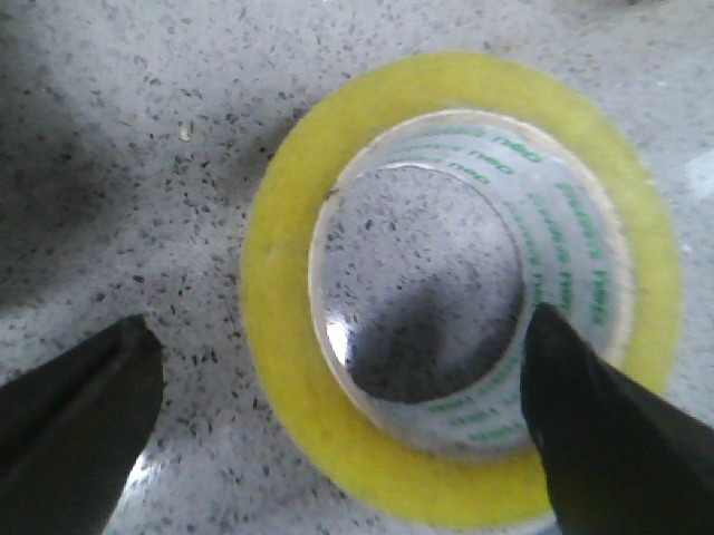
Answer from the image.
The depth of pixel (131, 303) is 0.157 meters.
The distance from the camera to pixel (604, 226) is 0.141 meters.
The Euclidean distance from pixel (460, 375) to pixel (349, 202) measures 0.065 meters.
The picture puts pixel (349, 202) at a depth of 0.174 meters.
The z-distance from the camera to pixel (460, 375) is 0.175 meters.
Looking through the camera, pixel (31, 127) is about 0.156 meters away.
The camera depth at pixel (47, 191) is 0.155 meters.
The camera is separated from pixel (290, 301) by 0.118 meters.
